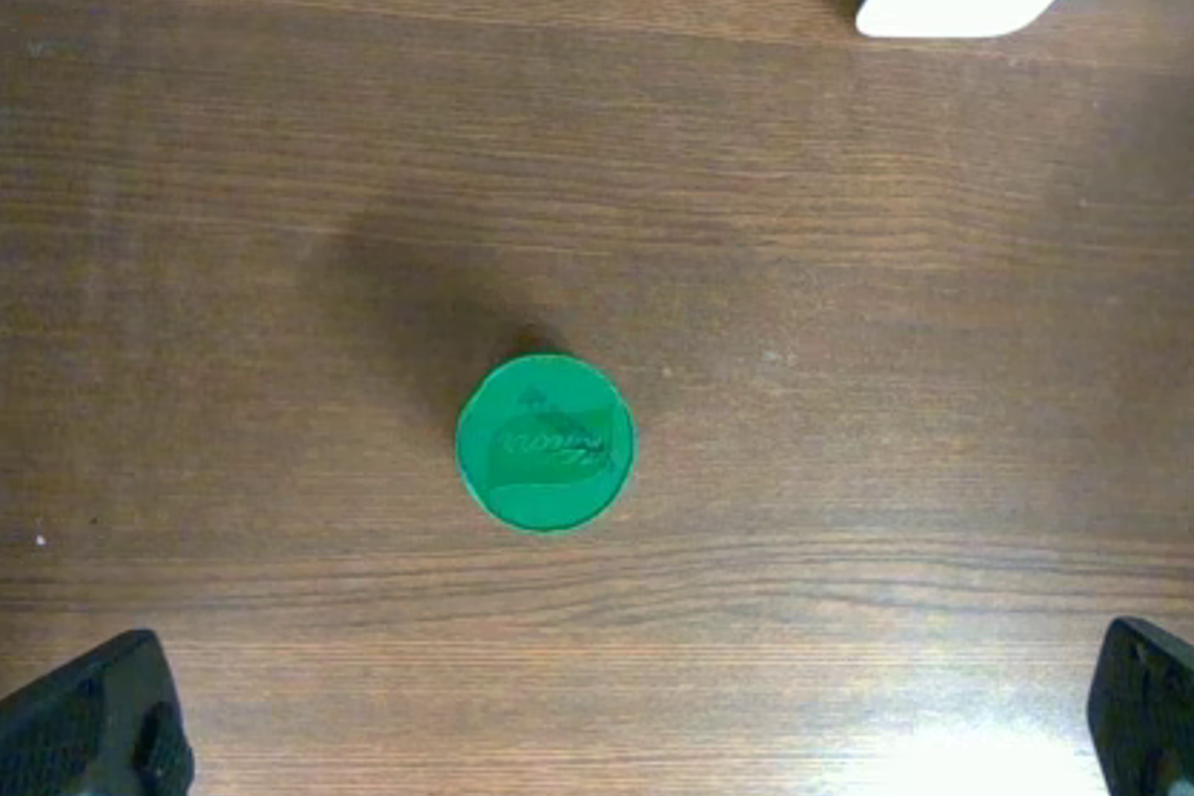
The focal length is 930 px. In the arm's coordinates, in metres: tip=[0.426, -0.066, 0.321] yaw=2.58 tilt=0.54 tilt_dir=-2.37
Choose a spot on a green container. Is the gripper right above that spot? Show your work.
Green container: at (545, 436)
Going straight down, the gripper lands at: (544, 484)
Gap right in the image ≈ 0.000 m
Gap up in the image ≈ 0.017 m
Image right, in the arm's axes = (cos(yaw), sin(yaw)) = (cos(2.58), sin(2.58)) = (-0.846, 0.533)
Image up, in the arm's axes = (-sin(yaw), cos(yaw)) = (-0.533, -0.846)
Move = gap right × image right + gap up × image up = 0.000 × (-0.846, 0.533) + 0.017 × (-0.533, -0.846) = (-0.009, -0.014) m
New position = tip + move = (0.426, -0.066) + (-0.009, -0.014) = (0.417, -0.080) m
Distance to move = √((-0.009)² + (-0.014)²) = 0.017 m
Lined up (within 0.02 m)? 0.017 < 0.02, so yes
